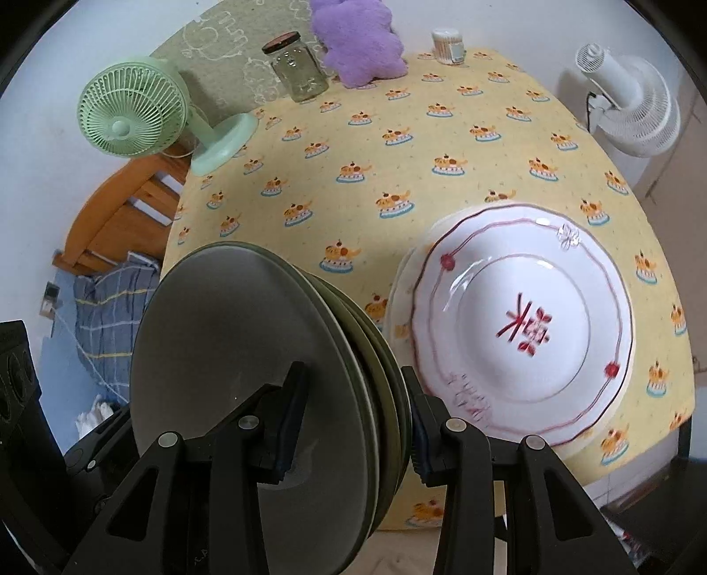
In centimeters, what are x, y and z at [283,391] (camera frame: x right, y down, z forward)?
(-2.4, 3.1, 9.2)

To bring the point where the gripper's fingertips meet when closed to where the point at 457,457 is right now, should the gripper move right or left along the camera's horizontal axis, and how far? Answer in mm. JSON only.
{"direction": "right", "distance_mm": 28}

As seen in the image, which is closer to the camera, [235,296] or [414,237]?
[235,296]

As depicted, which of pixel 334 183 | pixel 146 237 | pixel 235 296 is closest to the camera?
pixel 235 296

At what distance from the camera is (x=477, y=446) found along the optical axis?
0.063 metres

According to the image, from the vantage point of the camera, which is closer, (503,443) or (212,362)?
(503,443)

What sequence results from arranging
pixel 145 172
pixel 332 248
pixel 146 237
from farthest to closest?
pixel 146 237 > pixel 145 172 > pixel 332 248

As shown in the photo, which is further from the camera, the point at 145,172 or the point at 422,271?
the point at 145,172

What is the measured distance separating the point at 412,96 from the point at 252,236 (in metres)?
0.320

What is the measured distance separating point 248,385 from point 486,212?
0.198 metres

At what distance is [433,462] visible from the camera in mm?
65

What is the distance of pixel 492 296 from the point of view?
0.620ft

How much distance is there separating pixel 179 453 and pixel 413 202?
0.278m

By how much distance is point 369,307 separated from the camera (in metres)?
0.246

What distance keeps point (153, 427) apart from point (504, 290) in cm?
24.6

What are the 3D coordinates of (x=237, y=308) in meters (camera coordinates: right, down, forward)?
(-0.049, 0.002, 0.110)

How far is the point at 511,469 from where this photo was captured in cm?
6.1

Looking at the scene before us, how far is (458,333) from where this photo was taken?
0.616 ft

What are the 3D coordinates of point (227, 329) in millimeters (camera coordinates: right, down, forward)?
(-58, 12, 117)

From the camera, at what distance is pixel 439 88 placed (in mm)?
312

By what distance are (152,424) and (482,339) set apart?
217 millimetres

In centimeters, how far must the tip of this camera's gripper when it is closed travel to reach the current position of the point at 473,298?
11.9

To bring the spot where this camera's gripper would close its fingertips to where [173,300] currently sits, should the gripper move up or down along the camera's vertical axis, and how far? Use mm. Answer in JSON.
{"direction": "up", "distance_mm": 38}

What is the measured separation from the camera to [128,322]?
70.3cm

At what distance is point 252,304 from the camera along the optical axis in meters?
0.106

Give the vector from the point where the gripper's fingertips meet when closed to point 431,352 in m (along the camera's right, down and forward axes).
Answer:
(0.051, -0.004, 0.042)
